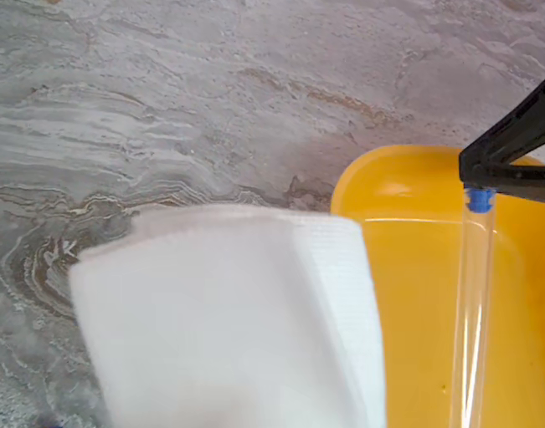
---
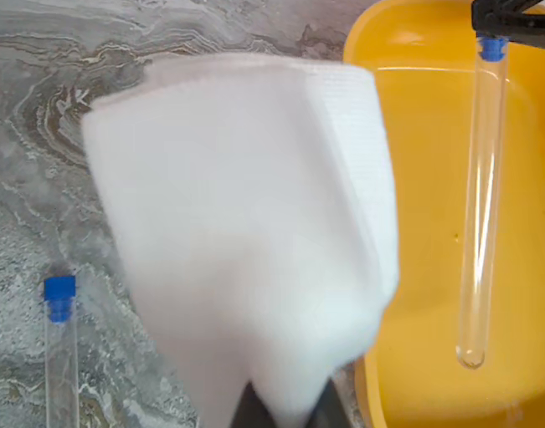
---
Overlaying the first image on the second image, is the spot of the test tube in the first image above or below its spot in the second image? below
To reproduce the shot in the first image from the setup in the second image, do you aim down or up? up
